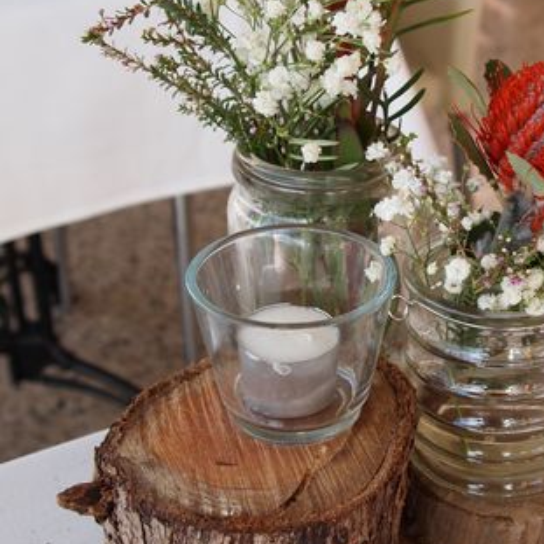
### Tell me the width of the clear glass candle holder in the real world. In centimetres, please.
9.8 cm

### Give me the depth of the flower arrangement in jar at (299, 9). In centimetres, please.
86.6 cm

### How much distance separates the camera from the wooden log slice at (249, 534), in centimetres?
81.5 cm

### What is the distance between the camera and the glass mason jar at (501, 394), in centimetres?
90.8 cm

